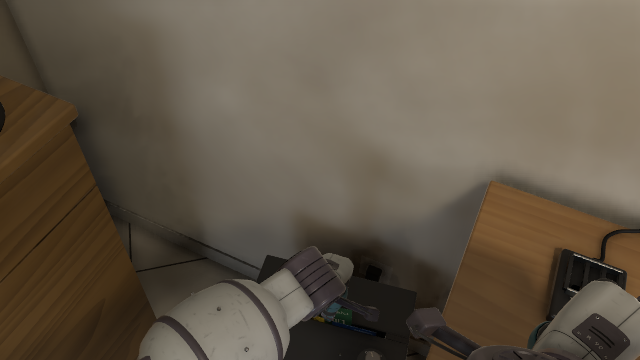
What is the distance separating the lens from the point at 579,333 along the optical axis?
0.42 m

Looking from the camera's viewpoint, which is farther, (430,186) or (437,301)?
(437,301)

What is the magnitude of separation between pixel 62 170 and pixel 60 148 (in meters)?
0.04

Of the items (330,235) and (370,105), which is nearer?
(370,105)

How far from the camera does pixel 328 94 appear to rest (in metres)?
0.94

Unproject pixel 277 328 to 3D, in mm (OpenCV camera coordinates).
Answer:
(-52, 183, 662)

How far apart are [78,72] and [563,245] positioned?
3.538ft

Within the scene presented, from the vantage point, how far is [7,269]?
81.2 centimetres

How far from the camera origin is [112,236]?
1033mm

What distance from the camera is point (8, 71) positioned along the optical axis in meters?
1.24

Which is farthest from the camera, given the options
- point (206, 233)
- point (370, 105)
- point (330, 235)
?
point (206, 233)

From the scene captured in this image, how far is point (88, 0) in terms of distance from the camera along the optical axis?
1.05 meters

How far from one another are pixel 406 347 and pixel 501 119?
46.1 cm

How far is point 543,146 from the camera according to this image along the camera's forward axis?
0.82m

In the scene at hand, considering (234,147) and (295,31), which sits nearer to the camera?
(295,31)

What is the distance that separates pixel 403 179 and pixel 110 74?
2.258ft

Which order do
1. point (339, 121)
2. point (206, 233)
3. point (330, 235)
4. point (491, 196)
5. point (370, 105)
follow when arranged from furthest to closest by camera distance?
1. point (206, 233)
2. point (330, 235)
3. point (339, 121)
4. point (370, 105)
5. point (491, 196)

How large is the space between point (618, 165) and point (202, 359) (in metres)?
0.64

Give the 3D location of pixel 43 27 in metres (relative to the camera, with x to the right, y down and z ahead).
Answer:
(-0.607, -0.335, 1.176)

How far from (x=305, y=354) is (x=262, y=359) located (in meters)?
0.37

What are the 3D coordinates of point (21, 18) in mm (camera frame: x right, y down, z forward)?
(-662, -358, 1189)

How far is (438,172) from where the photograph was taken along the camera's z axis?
3.126 ft

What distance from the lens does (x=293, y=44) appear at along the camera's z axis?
0.89m
